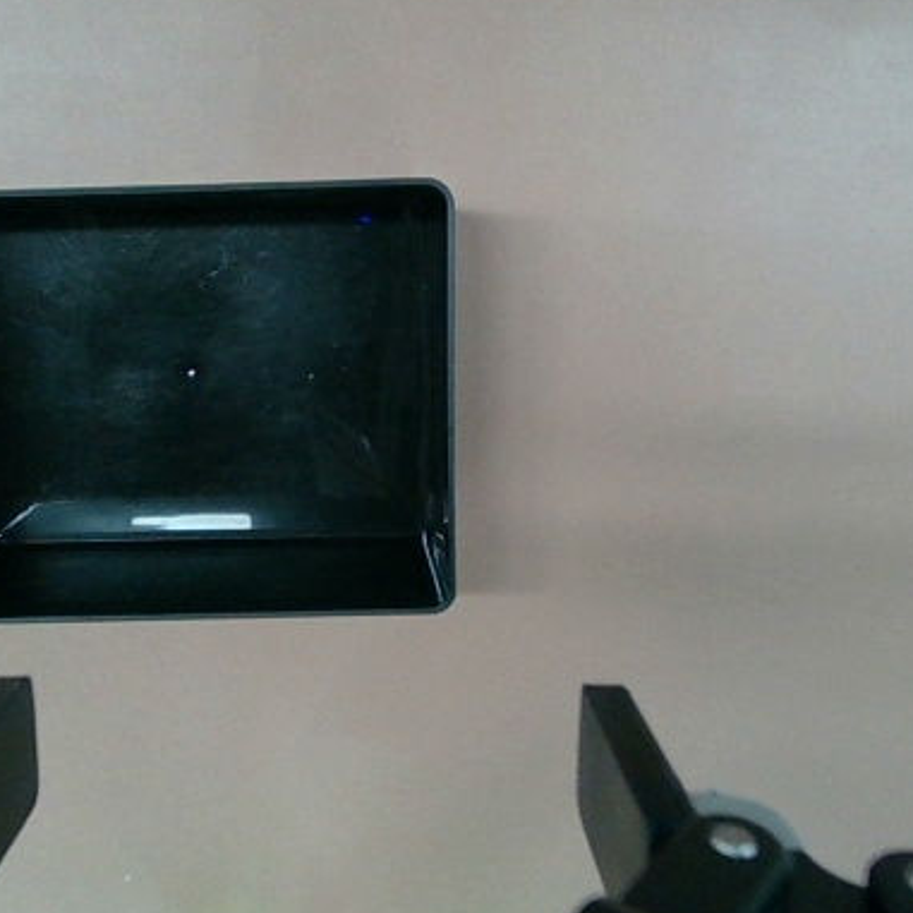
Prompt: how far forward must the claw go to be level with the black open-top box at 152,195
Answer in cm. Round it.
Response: 37cm.

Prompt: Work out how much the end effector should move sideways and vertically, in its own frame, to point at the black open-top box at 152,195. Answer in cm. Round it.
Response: Left: 11cm; up: 12cm.

